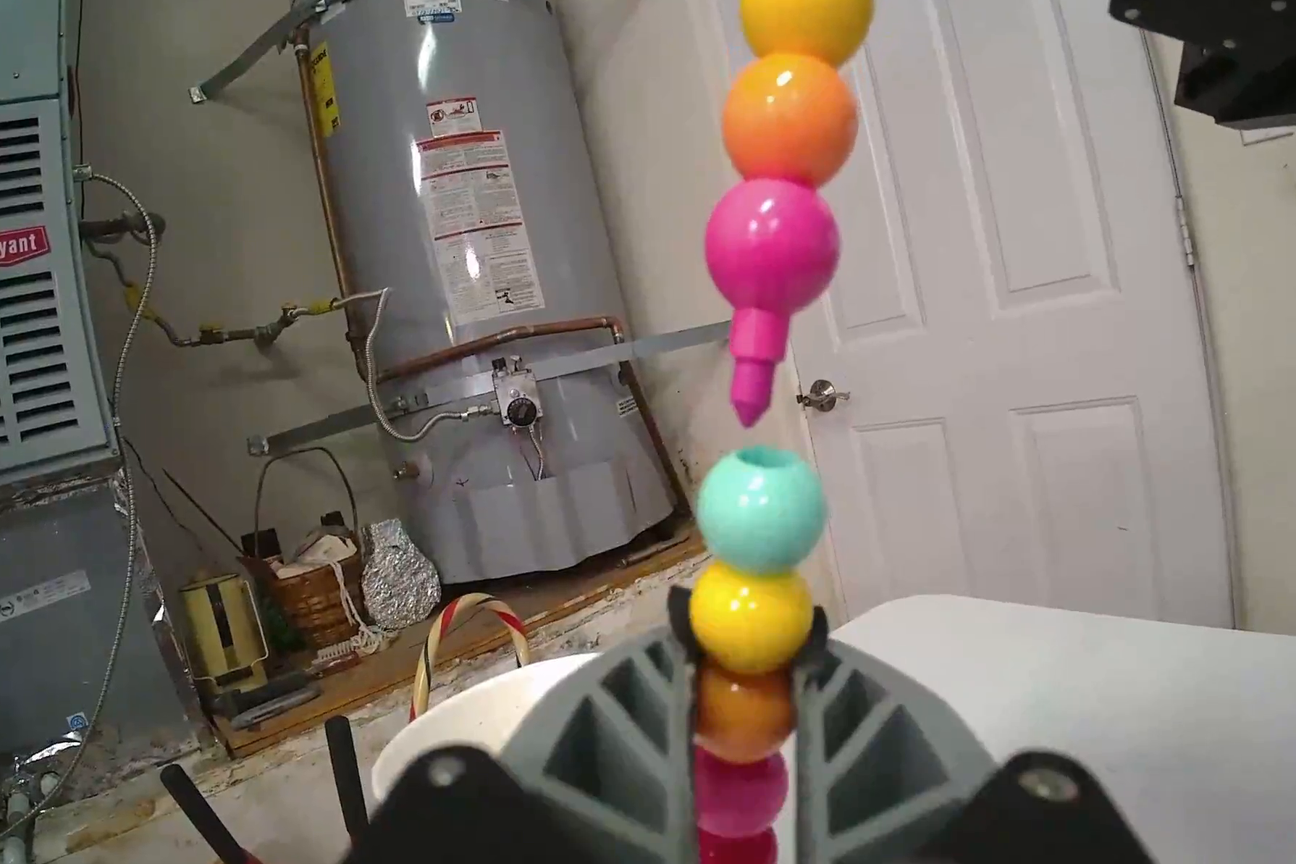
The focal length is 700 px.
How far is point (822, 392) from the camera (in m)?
1.52
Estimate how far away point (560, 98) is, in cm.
155.3
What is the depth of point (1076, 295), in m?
1.13
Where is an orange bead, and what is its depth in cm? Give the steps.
Position in the image: (789, 116)
Endpoints: (724, 110), (857, 126)
Span in the image = √((857 - 724)² + (126 - 110)²) = 134 px
True span ≈ 1.8 cm
Distance from the camera = focal length · true span / span in the image = 700 · 1.8 / 134 = 9.4 cm
